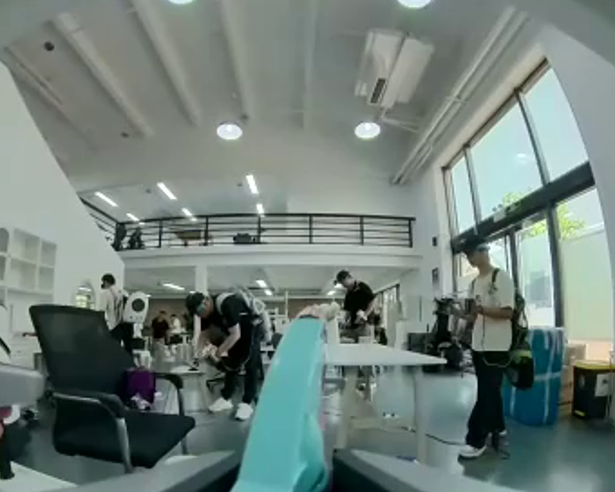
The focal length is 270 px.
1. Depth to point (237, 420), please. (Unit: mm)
roughly 2041 mm
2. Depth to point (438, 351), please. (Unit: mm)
roughly 4431 mm
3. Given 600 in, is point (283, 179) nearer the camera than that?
yes
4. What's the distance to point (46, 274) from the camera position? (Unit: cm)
roughly 257.8 cm
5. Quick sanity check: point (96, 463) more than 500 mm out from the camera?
yes
